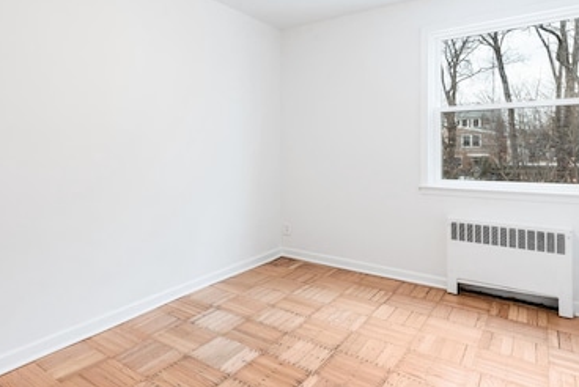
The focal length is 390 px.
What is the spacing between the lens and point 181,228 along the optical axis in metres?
3.18

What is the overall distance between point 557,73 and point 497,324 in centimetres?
193

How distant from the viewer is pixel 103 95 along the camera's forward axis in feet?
7.81

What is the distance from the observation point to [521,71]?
354cm

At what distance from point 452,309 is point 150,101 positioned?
2763mm

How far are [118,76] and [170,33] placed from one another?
66 cm

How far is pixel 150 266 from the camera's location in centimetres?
290

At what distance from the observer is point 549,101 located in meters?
3.42

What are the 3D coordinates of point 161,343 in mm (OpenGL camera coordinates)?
(-831, -935, -2461)

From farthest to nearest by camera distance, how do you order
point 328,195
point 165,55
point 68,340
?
point 328,195 > point 165,55 > point 68,340

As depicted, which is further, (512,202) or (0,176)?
(512,202)

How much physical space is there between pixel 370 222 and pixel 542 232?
126 centimetres

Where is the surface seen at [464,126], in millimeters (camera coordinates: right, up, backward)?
(1445, 616, -3768)

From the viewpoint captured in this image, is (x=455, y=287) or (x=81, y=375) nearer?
(x=81, y=375)

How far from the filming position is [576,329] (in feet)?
10.5

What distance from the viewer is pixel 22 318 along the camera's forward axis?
2.05 metres

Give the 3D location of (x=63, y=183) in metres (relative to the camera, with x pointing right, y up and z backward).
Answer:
(-1.41, 0.06, -2.19)

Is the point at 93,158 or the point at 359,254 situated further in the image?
the point at 359,254

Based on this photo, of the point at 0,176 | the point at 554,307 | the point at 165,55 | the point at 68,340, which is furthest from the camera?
the point at 554,307

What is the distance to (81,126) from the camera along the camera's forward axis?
7.42 feet

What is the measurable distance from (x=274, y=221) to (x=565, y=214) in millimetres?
2385

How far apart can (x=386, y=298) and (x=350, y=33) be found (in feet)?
8.06

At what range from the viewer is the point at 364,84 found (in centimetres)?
396
